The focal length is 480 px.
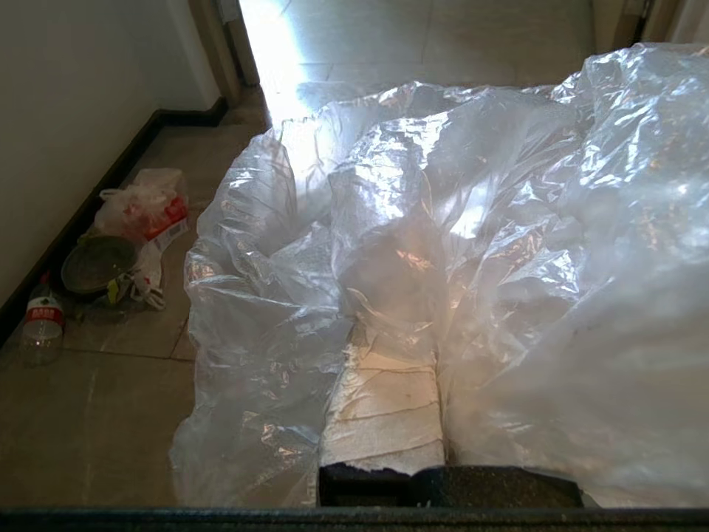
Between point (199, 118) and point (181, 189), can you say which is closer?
point (181, 189)

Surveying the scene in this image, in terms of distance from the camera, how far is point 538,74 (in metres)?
1.450

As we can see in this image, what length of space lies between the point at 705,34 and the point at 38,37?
145.3 centimetres

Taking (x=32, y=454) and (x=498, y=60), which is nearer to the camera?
(x=32, y=454)

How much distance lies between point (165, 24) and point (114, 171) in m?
0.403

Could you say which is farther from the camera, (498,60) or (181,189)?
(498,60)

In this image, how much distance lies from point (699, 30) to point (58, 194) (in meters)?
1.495

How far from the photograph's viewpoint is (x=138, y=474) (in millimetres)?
780

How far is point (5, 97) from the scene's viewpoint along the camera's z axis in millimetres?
976

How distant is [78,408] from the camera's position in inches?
34.40

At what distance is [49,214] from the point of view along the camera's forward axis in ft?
3.591

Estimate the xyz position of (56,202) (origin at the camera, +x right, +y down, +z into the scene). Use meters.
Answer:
(-0.673, -0.143, 1.111)

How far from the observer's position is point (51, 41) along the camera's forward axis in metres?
1.071

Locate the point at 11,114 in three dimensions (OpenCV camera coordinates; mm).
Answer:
(-690, -306, 993)

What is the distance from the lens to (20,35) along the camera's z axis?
3.280 feet

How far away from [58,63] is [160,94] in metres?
0.337

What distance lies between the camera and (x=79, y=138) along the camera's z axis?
1.167 m

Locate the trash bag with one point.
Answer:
(532, 243)
